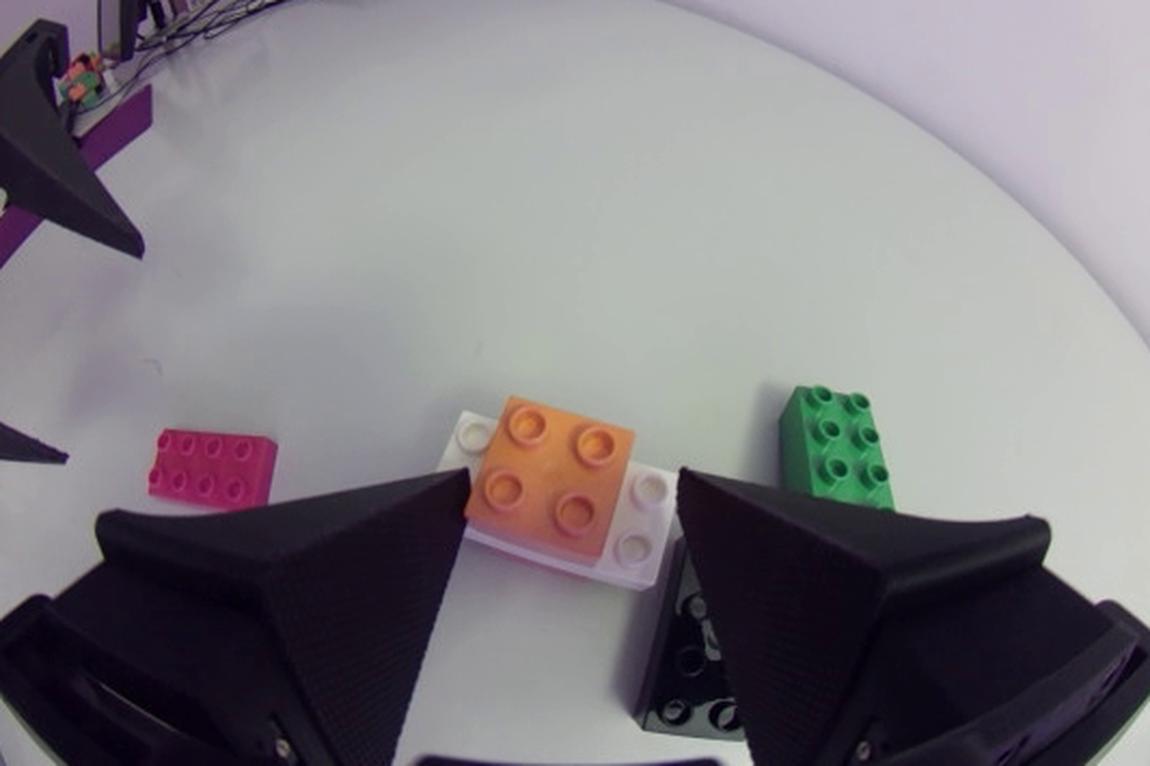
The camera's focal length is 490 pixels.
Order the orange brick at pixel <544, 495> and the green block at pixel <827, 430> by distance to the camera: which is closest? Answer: the orange brick
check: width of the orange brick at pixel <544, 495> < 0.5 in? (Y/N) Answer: N
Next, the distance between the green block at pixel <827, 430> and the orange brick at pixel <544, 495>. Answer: 102 mm
